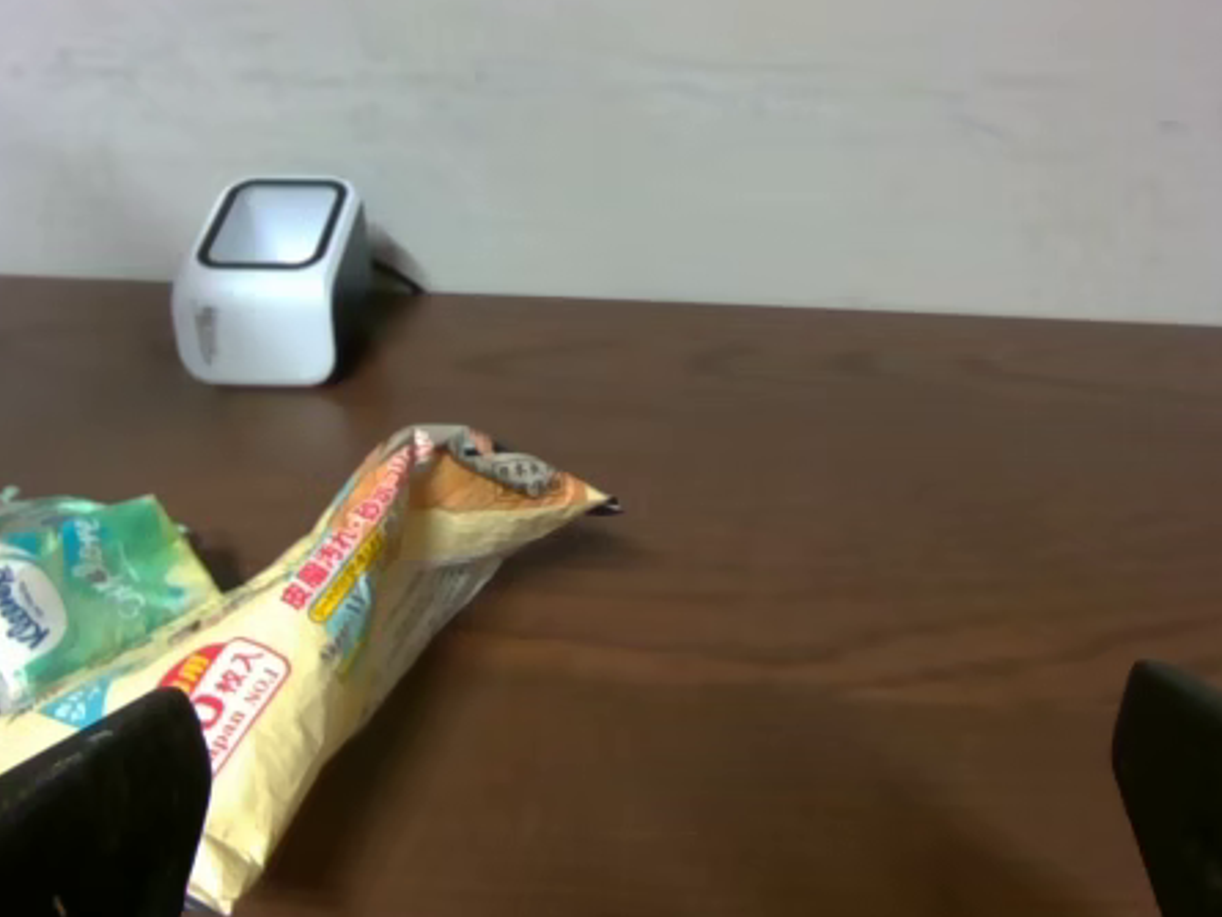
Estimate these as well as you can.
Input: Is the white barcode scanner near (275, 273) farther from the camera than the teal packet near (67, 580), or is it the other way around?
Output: the white barcode scanner
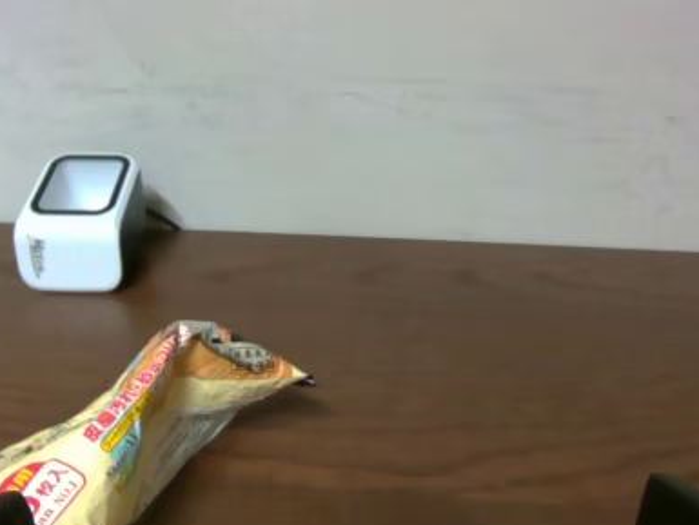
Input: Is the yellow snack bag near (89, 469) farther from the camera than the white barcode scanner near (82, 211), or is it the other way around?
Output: the white barcode scanner
